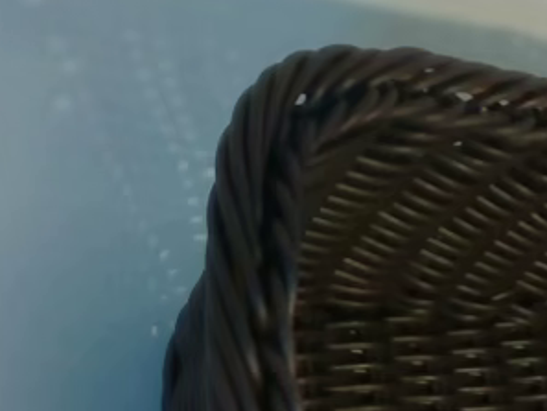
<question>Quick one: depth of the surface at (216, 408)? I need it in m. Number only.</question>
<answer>0.16</answer>
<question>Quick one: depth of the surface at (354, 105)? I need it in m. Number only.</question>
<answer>0.18</answer>
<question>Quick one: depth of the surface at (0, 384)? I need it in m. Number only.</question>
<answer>0.23</answer>
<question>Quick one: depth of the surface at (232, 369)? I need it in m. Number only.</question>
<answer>0.16</answer>
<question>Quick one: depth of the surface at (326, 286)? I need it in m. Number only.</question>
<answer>0.26</answer>
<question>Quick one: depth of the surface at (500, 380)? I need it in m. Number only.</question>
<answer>0.28</answer>
